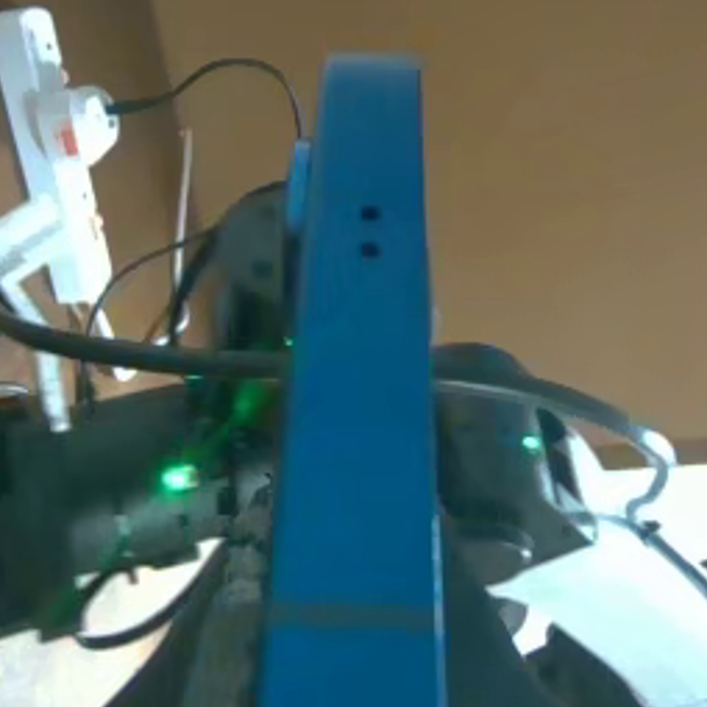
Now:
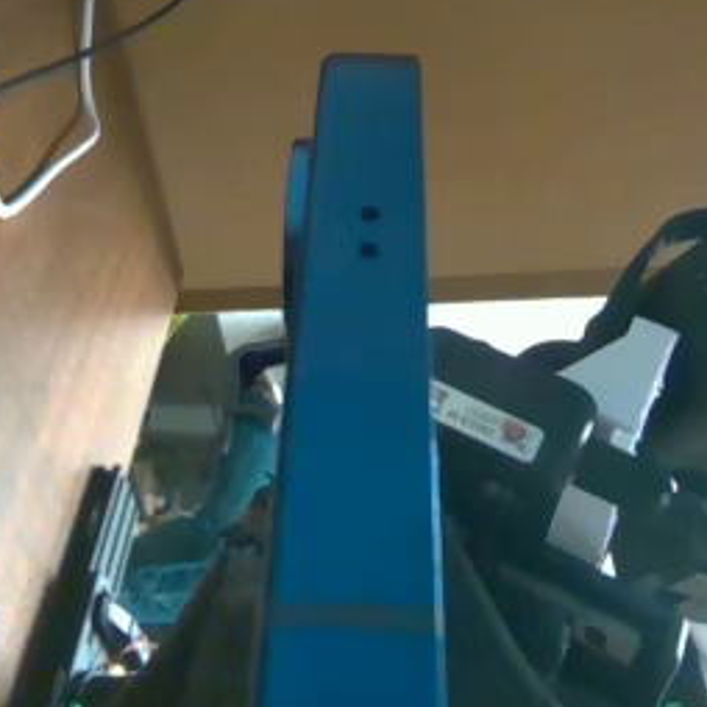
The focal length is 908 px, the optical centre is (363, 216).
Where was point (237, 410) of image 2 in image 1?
hidden
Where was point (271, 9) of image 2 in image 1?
hidden
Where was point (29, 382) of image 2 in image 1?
hidden
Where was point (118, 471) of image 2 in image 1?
hidden
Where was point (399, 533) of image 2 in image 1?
on the gripper
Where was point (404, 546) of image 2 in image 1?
on the gripper
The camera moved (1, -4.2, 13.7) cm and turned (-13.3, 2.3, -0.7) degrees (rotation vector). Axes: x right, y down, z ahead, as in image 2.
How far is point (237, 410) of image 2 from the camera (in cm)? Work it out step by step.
Match in image 1: hidden, so can't triangulate
Depth ≈ 280.5 cm
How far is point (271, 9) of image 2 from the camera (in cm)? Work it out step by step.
Match in image 1: hidden, so can't triangulate
Depth ≈ 87.5 cm
